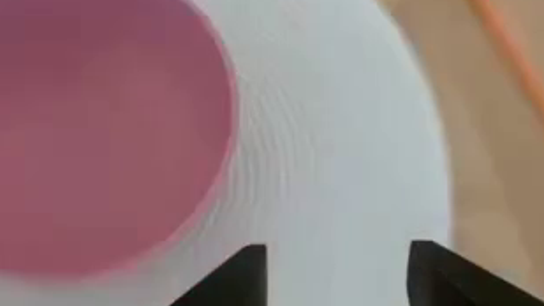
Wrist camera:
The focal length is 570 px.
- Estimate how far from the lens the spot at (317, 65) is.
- 338 mm
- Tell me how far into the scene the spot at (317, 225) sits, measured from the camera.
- 311 mm
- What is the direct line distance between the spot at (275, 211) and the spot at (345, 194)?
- 41 mm
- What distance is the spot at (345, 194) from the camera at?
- 317 mm
